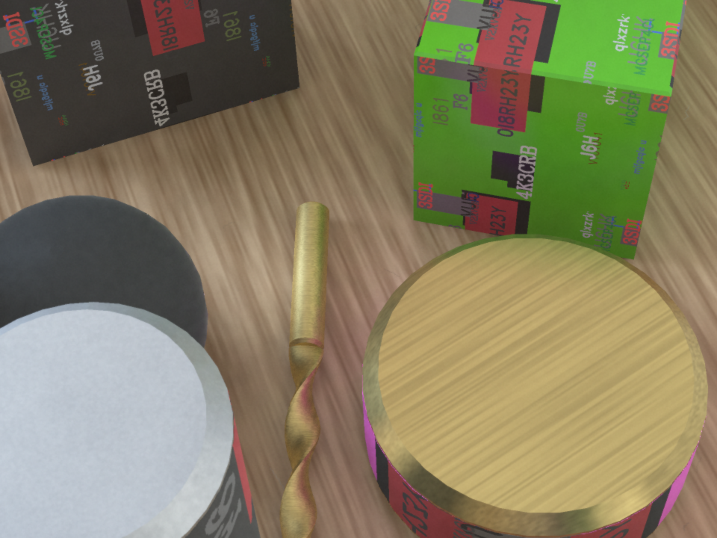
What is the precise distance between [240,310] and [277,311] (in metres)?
0.011

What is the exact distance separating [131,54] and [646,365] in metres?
0.170

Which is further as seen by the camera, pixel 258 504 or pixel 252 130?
pixel 252 130

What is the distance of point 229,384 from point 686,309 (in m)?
0.128

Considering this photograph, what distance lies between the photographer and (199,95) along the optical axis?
0.441 metres

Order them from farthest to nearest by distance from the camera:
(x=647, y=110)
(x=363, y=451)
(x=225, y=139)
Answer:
(x=225, y=139)
(x=363, y=451)
(x=647, y=110)

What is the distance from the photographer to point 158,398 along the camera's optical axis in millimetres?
245

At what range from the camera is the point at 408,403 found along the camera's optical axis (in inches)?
13.94

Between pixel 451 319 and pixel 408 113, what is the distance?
0.102 metres

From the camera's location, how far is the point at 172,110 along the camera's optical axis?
44.3 cm

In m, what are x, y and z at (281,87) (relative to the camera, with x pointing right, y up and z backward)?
(-0.024, 0.056, -0.451)

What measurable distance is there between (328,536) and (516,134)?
0.114 meters

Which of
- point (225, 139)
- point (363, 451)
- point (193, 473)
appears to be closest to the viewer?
point (193, 473)

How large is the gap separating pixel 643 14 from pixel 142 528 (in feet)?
0.668

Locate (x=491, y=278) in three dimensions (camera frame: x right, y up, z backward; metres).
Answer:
(0.034, -0.002, -0.373)

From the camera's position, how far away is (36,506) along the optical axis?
23.5 cm

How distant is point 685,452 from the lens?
348mm

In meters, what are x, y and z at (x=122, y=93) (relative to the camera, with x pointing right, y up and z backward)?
(-0.069, 0.051, -0.429)

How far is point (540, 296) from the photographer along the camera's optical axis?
0.370m

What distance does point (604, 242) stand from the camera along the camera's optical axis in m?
0.412

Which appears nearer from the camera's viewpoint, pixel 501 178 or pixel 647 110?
pixel 647 110

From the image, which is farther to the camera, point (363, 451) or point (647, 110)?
point (363, 451)

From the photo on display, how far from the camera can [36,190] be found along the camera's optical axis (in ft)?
1.433
